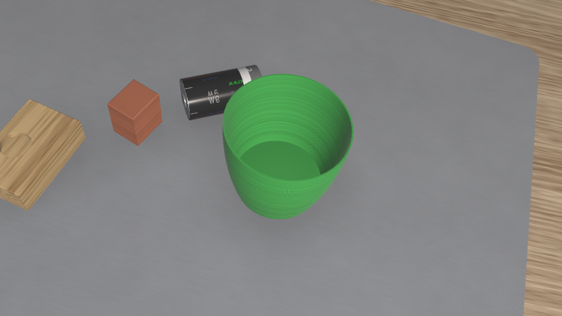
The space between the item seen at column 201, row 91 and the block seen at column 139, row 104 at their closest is 18 mm.
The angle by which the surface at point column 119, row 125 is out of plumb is 0°.
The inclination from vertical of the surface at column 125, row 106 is 90°.
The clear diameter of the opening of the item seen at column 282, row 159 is 84 mm.
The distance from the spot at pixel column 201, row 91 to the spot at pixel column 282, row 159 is 80 mm.
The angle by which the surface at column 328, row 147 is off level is 80°.
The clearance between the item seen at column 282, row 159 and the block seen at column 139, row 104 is 64 mm.
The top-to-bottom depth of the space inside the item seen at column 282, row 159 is 67 mm.
